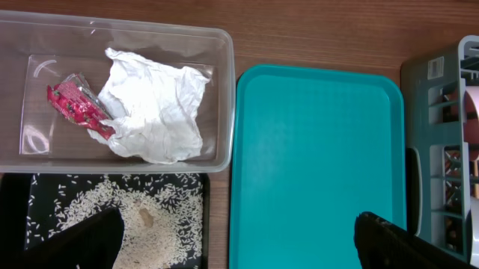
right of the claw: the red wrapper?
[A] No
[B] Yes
[A]
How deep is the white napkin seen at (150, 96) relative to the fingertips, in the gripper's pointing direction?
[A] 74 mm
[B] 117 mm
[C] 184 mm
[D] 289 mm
[D]
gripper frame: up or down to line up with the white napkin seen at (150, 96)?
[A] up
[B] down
[B]
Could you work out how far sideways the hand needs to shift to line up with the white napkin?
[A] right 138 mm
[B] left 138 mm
[B]
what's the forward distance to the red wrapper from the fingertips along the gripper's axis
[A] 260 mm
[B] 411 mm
[A]
